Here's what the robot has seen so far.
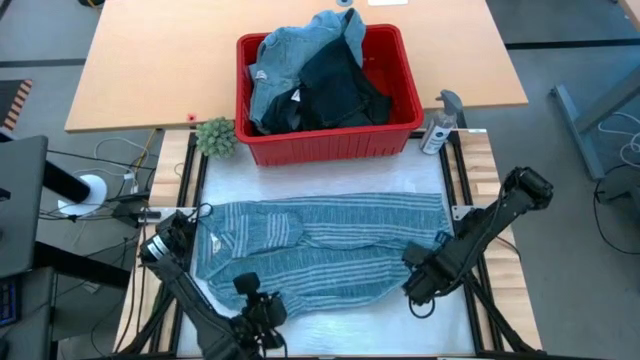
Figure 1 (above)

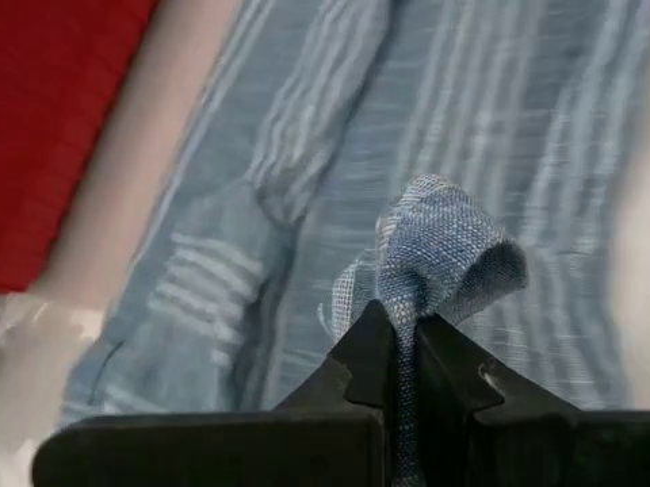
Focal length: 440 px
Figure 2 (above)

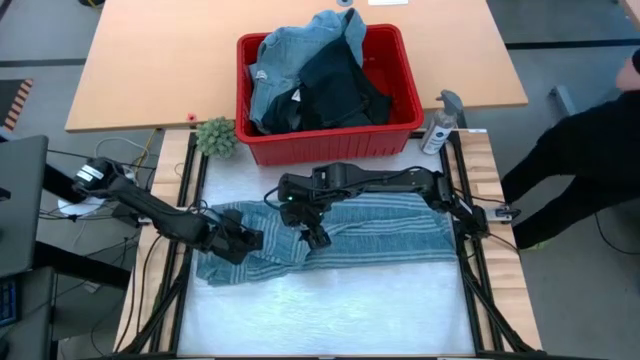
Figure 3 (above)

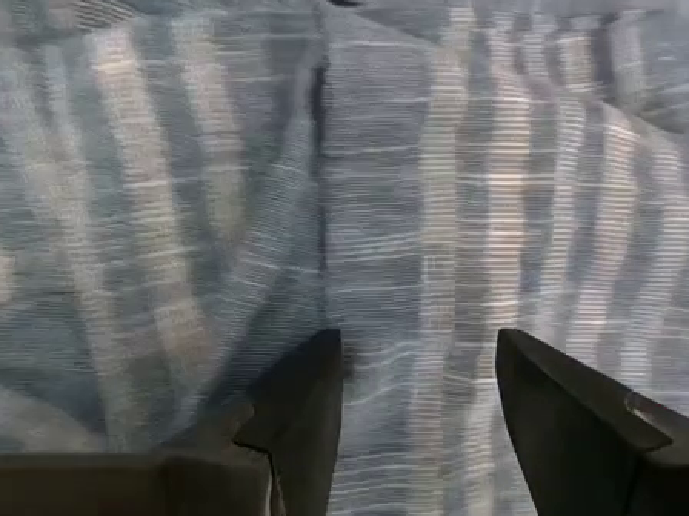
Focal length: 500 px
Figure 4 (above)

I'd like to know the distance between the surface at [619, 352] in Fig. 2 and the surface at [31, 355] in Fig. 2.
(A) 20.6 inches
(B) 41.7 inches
A
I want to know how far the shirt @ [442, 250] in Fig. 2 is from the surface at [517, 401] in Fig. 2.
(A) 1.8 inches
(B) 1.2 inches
A
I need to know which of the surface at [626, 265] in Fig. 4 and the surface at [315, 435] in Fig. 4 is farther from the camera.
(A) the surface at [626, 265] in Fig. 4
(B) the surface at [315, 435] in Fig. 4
A
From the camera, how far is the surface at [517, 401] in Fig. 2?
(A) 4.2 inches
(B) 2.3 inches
B
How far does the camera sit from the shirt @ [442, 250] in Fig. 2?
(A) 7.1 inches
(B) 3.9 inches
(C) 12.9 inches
B
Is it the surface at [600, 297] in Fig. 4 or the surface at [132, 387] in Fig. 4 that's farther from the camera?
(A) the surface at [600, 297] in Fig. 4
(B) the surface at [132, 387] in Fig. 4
A
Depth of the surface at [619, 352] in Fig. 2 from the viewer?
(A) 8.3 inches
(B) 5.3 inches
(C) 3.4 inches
A
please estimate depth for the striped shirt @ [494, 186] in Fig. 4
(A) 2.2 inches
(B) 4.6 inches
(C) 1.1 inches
B
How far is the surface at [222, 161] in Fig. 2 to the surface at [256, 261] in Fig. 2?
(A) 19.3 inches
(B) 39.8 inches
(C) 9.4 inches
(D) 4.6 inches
D
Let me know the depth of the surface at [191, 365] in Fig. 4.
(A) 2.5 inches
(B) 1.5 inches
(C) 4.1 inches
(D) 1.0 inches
C
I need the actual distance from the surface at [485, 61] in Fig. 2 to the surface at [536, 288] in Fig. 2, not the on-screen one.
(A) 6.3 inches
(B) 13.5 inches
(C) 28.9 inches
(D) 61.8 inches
A
